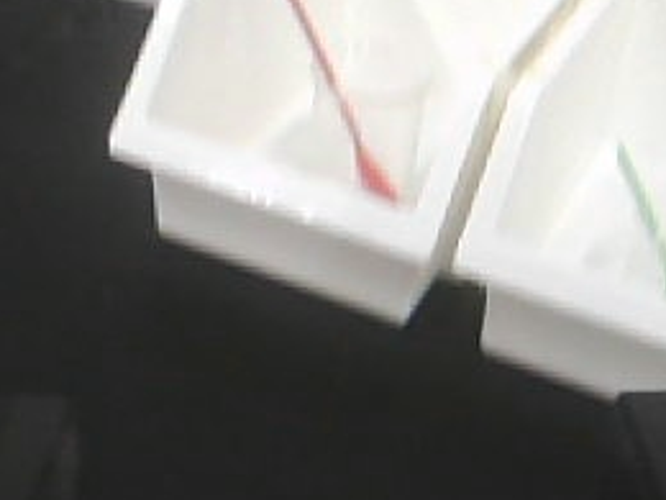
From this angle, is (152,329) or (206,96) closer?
(152,329)

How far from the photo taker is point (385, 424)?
1.634 ft

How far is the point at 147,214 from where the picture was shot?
596mm

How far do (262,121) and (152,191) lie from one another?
0.063 meters

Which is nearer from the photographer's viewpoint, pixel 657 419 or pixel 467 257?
pixel 657 419

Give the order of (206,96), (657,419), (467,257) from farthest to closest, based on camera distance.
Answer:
(206,96) > (467,257) > (657,419)

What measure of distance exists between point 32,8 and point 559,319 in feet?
1.338

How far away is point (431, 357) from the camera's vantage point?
0.532m

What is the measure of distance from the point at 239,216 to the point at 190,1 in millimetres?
96

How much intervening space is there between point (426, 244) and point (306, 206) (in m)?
0.053

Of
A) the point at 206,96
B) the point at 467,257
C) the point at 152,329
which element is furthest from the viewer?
the point at 206,96

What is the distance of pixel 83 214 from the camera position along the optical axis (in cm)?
59.2

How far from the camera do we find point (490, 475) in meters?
0.482

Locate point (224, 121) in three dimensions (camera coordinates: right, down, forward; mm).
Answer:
(-51, -60, 585)

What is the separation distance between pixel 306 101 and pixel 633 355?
0.742ft

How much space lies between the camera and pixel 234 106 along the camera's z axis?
1.935ft

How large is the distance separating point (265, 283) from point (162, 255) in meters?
0.050

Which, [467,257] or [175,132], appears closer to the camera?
[467,257]

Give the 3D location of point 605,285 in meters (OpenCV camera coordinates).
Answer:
(0.102, 0.013, 0.477)

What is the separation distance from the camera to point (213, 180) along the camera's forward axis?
0.522 m

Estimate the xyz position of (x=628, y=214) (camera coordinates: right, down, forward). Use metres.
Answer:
(0.145, -0.018, 0.621)

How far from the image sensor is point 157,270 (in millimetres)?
564

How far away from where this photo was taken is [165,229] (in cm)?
58.0
